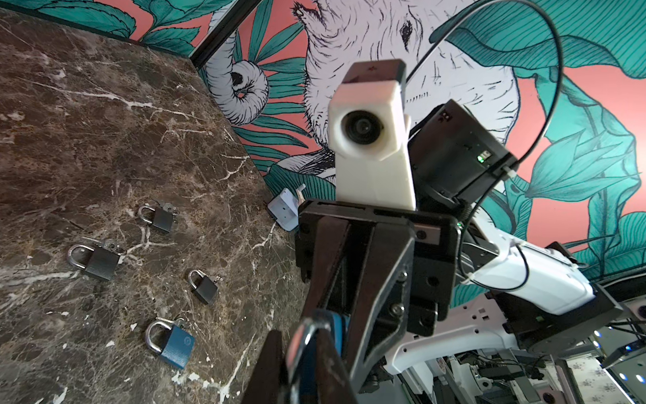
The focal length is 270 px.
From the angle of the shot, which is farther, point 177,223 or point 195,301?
point 177,223

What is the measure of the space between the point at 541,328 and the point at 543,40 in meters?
0.52

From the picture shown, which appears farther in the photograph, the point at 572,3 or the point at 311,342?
the point at 572,3

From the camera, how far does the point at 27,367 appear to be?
0.22 metres

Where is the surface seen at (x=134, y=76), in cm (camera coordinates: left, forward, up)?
(37.1, 48.0, 23.1)

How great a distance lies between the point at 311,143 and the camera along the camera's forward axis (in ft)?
2.46

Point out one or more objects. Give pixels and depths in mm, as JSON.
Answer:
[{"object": "blue padlock", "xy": [169, 342], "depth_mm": 319}, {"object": "steel shackle", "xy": [303, 332], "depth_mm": 89}, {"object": "black padlock", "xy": [102, 260], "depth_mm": 293}]

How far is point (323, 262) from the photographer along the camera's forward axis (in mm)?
145

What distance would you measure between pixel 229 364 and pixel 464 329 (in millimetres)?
354

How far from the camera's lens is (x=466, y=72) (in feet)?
2.05

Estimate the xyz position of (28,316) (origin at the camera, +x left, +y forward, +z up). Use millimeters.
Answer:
(278, 229, -102)

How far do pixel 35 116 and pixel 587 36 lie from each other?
3.066 feet

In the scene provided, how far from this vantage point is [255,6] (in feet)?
2.24

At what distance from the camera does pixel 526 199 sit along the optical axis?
2.198ft

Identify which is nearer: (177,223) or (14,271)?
(14,271)

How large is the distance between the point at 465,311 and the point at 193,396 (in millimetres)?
405

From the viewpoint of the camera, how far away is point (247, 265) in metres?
0.52

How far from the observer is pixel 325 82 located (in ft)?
2.29
